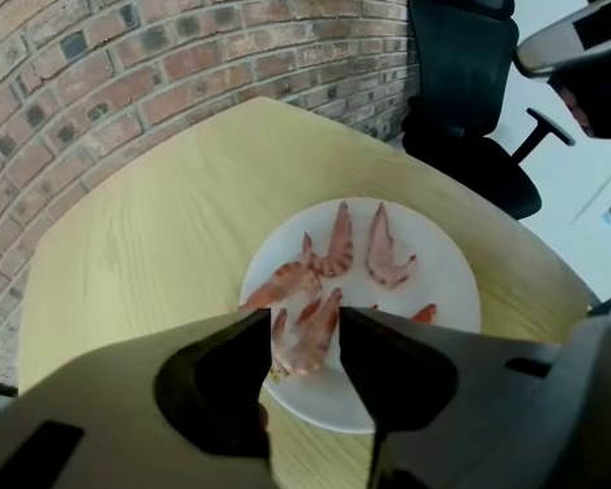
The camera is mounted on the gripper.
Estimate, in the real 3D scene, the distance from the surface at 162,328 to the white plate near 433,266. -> 20.4 cm
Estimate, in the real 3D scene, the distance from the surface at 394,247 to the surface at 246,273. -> 10.6 cm
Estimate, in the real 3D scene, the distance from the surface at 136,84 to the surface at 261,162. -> 29.7 cm
